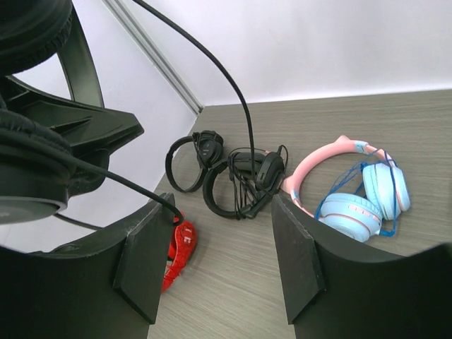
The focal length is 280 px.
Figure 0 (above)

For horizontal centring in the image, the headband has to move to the left.
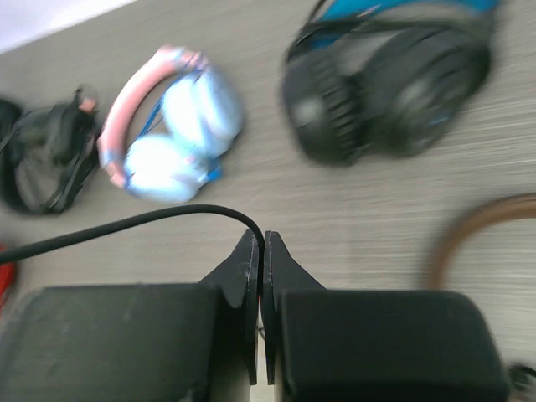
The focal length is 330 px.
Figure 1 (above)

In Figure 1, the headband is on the left.
